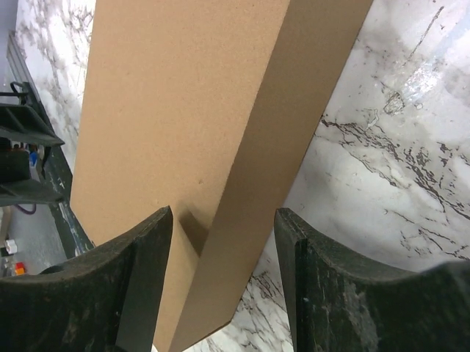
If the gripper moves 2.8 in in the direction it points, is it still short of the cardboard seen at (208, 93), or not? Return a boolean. false
